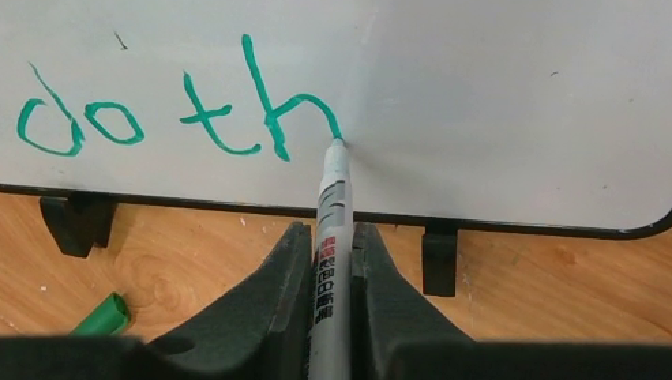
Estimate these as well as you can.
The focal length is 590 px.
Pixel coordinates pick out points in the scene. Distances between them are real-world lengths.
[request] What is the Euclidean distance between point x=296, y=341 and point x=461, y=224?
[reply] Around 16.4cm.
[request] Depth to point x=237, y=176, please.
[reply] Around 23.6cm.
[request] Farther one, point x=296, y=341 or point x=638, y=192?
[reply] Point x=638, y=192.
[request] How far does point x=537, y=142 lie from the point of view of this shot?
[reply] Around 19.5cm.
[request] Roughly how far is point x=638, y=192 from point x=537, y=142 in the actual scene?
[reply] Around 4.4cm.
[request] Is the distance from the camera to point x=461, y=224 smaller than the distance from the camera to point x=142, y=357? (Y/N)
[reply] N.
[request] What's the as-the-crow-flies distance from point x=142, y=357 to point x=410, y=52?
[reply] Around 15.5cm.
